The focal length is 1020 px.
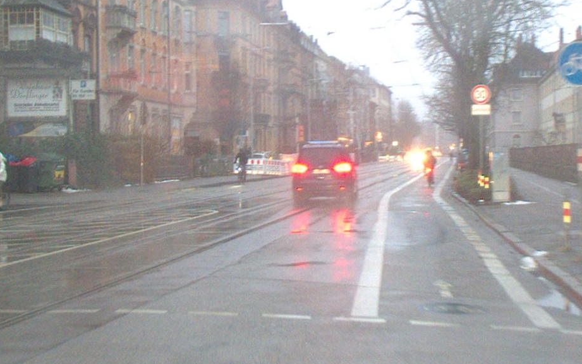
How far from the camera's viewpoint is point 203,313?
9.90 metres

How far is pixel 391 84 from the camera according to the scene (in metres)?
33.6

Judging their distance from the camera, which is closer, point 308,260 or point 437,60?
point 308,260

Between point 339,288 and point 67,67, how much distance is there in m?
41.8

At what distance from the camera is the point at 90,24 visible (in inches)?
2339

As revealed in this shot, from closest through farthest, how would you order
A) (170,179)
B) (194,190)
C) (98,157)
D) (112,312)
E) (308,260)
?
(112,312), (308,260), (98,157), (170,179), (194,190)

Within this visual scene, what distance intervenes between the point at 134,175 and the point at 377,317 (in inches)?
1549

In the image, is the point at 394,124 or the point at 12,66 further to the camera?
the point at 12,66

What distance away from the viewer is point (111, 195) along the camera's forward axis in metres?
38.4

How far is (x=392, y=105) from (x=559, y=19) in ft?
64.3

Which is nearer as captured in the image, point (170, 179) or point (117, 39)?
point (170, 179)

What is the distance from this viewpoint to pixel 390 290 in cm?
1156

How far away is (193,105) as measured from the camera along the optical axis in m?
79.8

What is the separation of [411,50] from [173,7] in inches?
1794

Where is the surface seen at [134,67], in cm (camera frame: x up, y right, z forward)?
(722, -1027, 6801)

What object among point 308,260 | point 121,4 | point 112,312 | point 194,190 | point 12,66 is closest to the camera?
point 112,312

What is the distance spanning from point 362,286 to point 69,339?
435cm

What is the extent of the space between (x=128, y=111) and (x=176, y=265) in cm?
5287

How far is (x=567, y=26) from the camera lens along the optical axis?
14.0 meters

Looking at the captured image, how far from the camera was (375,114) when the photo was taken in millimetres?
33625

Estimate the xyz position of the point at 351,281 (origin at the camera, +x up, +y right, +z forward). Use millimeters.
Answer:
(-1142, 736, 12333)

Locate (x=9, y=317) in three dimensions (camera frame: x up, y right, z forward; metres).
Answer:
(-1.20, -2.62, 9.73)

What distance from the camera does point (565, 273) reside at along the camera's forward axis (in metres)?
14.1
